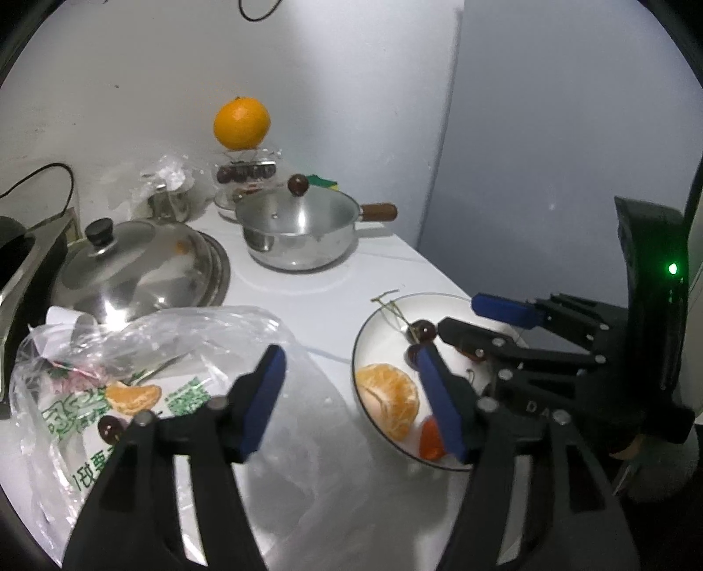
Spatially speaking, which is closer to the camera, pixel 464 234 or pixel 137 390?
pixel 137 390

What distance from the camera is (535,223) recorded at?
366mm

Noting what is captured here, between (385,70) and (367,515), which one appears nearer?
(367,515)

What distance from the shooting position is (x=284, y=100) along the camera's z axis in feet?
1.527

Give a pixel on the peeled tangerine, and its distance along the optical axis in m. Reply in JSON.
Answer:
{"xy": [389, 398], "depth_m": 0.188}

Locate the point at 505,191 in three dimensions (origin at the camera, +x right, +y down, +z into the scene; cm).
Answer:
(27.2, -16.2, 39.7)

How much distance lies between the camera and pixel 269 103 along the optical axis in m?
0.455

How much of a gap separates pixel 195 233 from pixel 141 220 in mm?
97

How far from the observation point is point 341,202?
1.244 feet

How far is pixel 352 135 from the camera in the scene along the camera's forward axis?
0.590 meters

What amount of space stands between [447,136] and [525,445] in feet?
1.791

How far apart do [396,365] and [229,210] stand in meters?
0.367

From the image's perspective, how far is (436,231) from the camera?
570 millimetres

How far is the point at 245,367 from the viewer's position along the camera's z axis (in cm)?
18.6

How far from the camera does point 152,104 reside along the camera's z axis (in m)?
0.325

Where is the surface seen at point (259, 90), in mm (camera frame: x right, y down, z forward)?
(-186, -399, 426)

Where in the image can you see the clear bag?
(176,352)

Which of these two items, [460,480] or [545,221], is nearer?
[460,480]

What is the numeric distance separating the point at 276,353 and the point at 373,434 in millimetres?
129
